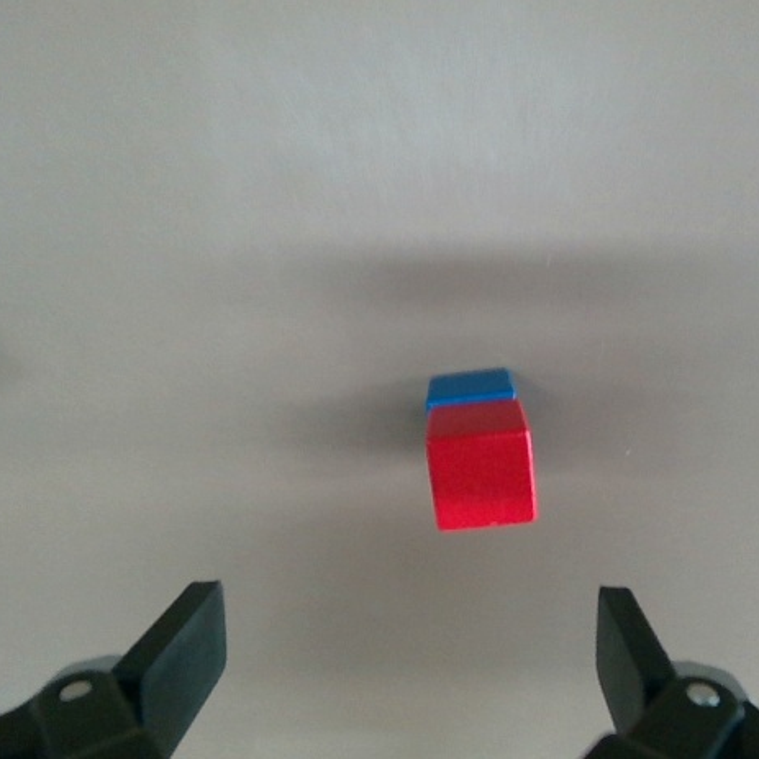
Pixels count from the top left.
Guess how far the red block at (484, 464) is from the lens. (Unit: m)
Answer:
0.296 m.
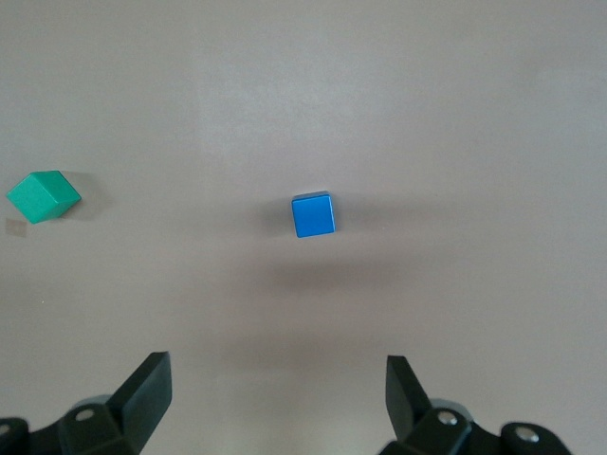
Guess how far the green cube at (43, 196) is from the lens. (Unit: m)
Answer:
0.468 m.
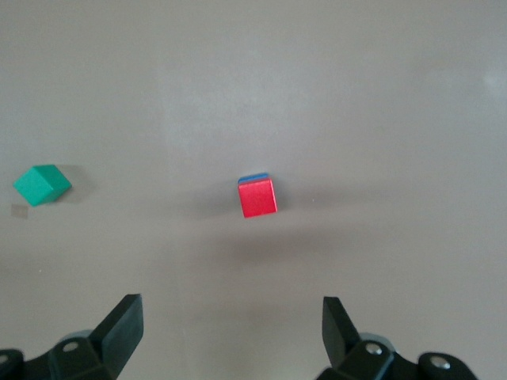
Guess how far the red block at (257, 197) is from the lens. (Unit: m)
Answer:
0.447 m.
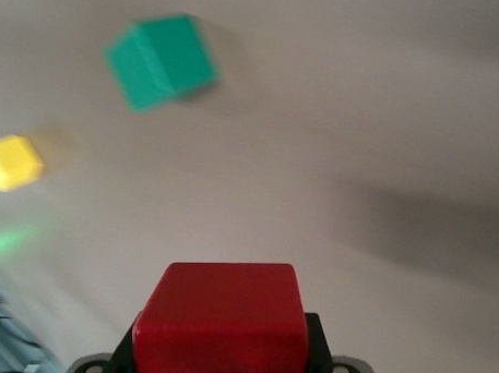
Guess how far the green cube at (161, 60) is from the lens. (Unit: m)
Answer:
0.279 m.
